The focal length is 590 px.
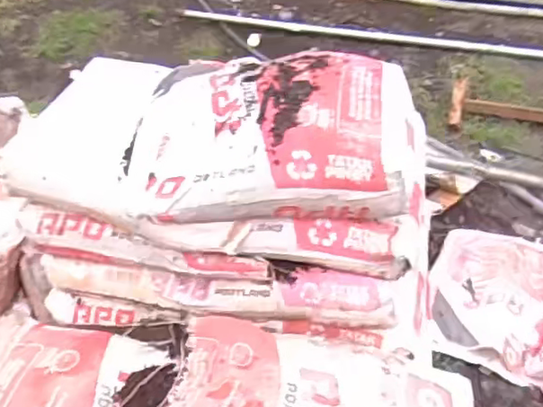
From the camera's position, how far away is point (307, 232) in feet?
3.05

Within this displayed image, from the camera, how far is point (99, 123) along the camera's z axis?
3.334ft

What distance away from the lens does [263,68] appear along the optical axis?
1045 mm

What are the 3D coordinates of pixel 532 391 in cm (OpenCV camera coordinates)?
(61.9, 44.5, 142.1)

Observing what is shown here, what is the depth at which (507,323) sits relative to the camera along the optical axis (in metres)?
1.52

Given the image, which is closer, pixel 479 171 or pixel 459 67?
pixel 479 171

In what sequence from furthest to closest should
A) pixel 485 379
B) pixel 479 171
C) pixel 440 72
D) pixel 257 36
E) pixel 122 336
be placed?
pixel 257 36 > pixel 440 72 > pixel 479 171 > pixel 485 379 > pixel 122 336

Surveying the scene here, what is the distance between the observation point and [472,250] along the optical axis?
5.659 ft

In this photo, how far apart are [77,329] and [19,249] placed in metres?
0.24

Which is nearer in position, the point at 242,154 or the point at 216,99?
the point at 242,154

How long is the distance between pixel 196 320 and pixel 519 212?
3.936ft

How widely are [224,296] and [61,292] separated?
342 millimetres

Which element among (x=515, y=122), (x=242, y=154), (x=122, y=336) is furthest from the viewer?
(x=515, y=122)

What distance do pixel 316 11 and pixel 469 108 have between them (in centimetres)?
98.3

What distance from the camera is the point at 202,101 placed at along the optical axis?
101.8cm

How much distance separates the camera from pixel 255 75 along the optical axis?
40.61 inches

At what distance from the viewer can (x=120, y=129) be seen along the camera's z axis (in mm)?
996

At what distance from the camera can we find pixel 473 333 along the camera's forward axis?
1523mm

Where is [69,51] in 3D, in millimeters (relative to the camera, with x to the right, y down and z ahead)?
(-916, -689, 2668)

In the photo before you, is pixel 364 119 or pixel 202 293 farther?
pixel 202 293

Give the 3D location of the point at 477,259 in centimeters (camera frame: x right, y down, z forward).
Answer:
(58.7, 15.8, 169.6)

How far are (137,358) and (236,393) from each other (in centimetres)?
24.4

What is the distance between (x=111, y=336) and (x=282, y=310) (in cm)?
34.5
